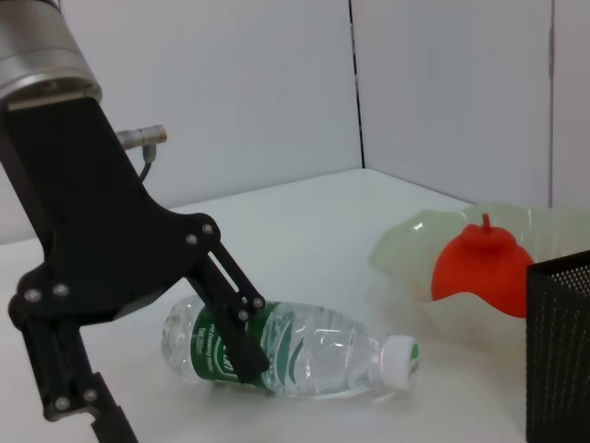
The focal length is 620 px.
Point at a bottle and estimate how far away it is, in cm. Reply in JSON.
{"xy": [289, 348], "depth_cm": 40.4}
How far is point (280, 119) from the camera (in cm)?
94.2
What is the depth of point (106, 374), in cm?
47.9
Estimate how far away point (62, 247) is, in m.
0.264
